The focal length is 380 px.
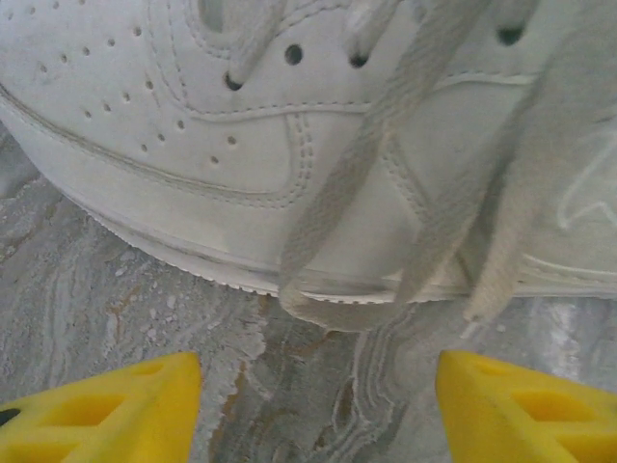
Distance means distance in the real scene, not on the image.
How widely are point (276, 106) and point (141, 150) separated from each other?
0.038 metres

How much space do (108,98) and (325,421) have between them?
112 millimetres

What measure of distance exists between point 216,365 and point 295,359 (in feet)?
0.089

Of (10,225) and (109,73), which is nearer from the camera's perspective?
(109,73)

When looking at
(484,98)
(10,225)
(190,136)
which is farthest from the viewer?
(10,225)

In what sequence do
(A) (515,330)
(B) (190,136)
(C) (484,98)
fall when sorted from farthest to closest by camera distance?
1. (A) (515,330)
2. (B) (190,136)
3. (C) (484,98)

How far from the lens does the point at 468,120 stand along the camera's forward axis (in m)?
0.067

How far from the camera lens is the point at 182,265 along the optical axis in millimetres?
114

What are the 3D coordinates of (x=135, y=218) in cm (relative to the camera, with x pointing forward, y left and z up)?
(10.3, 4.9, 0.4)

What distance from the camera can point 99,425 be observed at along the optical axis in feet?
0.200

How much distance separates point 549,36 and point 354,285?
0.067 metres

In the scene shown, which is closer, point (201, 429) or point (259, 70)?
point (259, 70)

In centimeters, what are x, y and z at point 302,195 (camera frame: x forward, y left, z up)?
(8.5, 0.2, 0.8)

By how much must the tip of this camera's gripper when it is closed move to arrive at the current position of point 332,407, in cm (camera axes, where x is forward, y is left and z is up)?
(3.1, -0.5, -2.3)

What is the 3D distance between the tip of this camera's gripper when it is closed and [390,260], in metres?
0.033

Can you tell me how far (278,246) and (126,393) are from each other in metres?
0.045

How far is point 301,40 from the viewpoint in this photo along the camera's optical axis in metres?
0.071

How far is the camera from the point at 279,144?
0.080 meters

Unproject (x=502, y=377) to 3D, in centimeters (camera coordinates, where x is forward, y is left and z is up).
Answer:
(7.4, -3.7, -2.9)

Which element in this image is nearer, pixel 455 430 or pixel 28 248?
pixel 455 430

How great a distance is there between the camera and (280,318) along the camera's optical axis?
5.11 inches

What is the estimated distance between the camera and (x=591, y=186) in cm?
6.5

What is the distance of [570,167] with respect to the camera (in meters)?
0.063

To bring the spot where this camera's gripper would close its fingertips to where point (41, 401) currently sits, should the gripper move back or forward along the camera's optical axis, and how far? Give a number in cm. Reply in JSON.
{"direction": "back", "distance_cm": 2.5}

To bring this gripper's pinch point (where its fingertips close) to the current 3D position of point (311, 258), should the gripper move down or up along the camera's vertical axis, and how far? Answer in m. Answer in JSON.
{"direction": "up", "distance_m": 0.029}

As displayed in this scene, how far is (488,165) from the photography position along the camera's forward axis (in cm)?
6.9

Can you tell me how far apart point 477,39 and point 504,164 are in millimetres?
22
